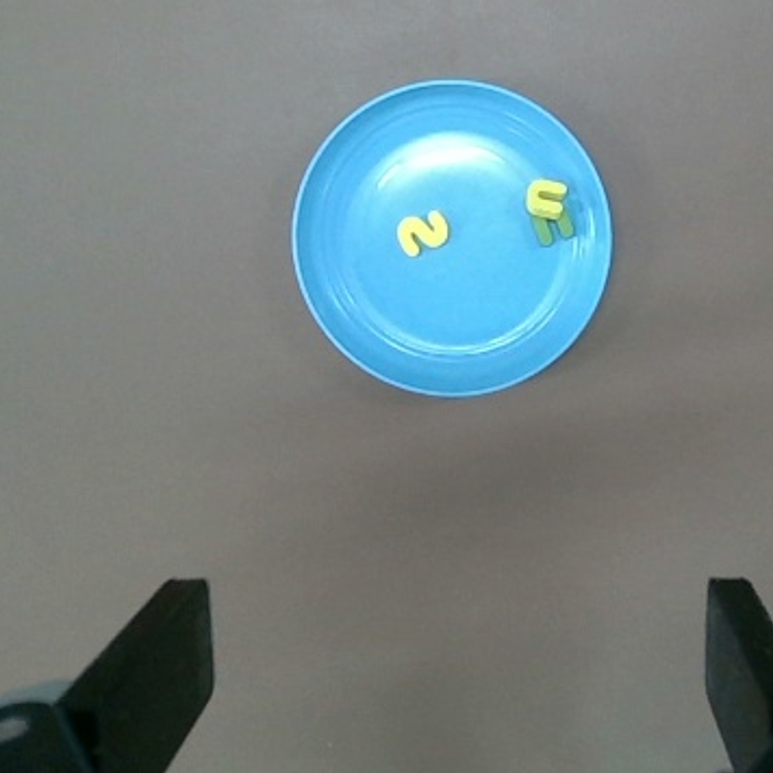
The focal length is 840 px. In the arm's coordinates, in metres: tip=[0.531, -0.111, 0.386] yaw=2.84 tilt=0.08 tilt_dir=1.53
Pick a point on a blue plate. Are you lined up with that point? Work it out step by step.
Blue plate: at (467, 318)
Spot straight below the gripper: (486, 278)
Error right in the picture ≈ -0.013 m
Error up in the picture ≈ -0.026 m
Picture right, in the arm's axes = (cos(yaw), sin(yaw)) = (cos(2.84), sin(2.84)) = (-0.955, 0.297)
Picture up, in the arm's axes = (-sin(yaw), cos(yaw)) = (-0.297, -0.955)
Move = error right · picture right + error up · picture up = -0.013 · (-0.955, 0.297) + (-0.026) · (-0.297, -0.955) = (0.020, 0.021) m
Target = tip + move = (0.531, -0.111) + (0.020, 0.021) = (0.551, -0.090) m
Length of the move = √(0.020² + 0.021²) = 0.029 m
Lined up (within 0.02 m)? 0.029 ≥ 0.02, so no
